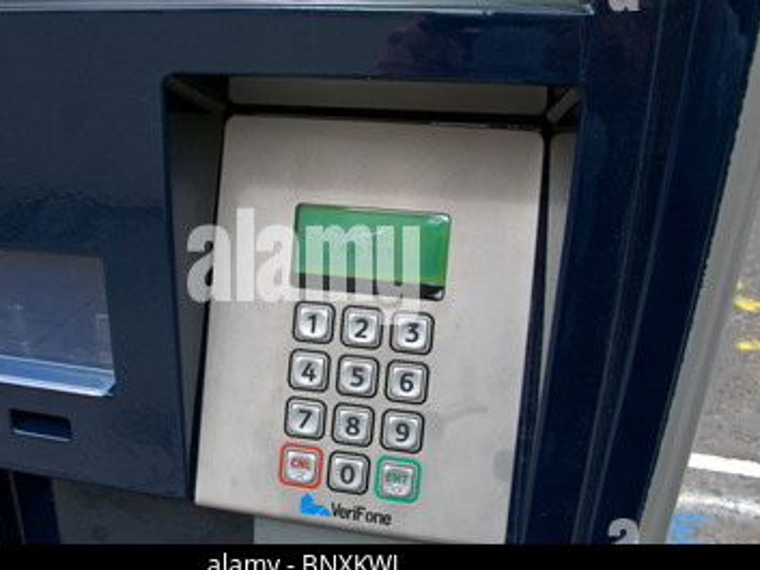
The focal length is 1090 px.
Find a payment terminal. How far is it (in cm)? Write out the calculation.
Pixel: (369, 323)
Endpoints: (347, 530), (390, 121)
Size in the image = √((390 − 347)² + (530 − 121)²) = 411 px
Physical size ≈ 15.8 cm
Distance = focal length × physical size ÷ size in the image = 1090 × 15.8 ÷ 411 = 41.9 cm
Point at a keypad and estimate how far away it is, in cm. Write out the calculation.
Pixel: (349, 396)
Endpoints: (354, 493), (360, 306)
Size in the image = √((360 − 354)² + (493 − 306)²) = 187 px
Physical size ≈ 7.3 cm
Distance = focal length × physical size ÷ size in the image = 1090 × 7.3 ÷ 187 = 42.6 cm
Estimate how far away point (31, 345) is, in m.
0.443
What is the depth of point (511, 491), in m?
0.416
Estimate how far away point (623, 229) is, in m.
0.366
